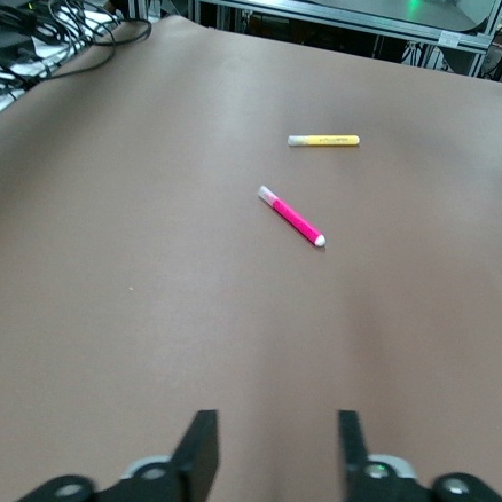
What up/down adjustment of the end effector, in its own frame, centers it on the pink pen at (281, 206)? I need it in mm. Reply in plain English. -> The pink pen at (281, 206) is 102 mm up.
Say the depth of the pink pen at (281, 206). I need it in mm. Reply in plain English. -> The depth is 572 mm.
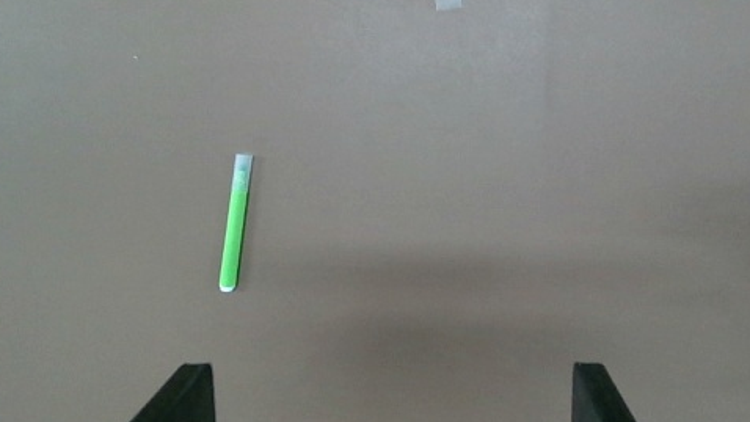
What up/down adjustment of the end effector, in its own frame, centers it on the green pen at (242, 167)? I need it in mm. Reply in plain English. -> The green pen at (242, 167) is 7 mm up.
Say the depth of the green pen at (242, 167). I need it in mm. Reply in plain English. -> The depth is 575 mm.
